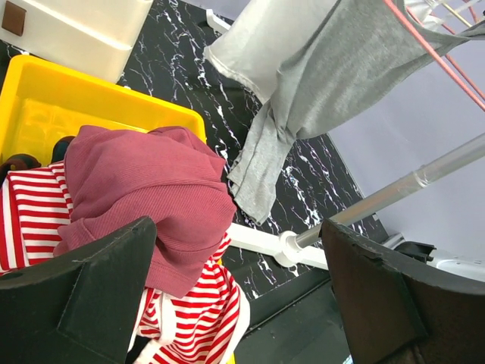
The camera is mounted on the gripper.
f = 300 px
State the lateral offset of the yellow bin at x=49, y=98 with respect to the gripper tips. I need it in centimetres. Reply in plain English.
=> Measured sideways from the fingers, the position of the yellow bin at x=49, y=98 is 25.4 centimetres to the left.
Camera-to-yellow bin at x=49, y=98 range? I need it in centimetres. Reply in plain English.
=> From the lens, the yellow bin at x=49, y=98 is about 38.4 centimetres away.
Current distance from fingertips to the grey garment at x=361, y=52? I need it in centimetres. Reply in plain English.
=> Distance from the claw tips to the grey garment at x=361, y=52 is estimated at 40.8 centimetres.
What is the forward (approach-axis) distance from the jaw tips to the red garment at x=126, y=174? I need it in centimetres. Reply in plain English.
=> In the gripper's forward direction, the gap from the tips to the red garment at x=126, y=174 measures 6.1 centimetres.
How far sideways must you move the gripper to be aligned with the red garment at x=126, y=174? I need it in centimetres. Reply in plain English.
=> Centering the tool tip on the red garment at x=126, y=174 calls for a sideways translation of 8.3 centimetres to the left.
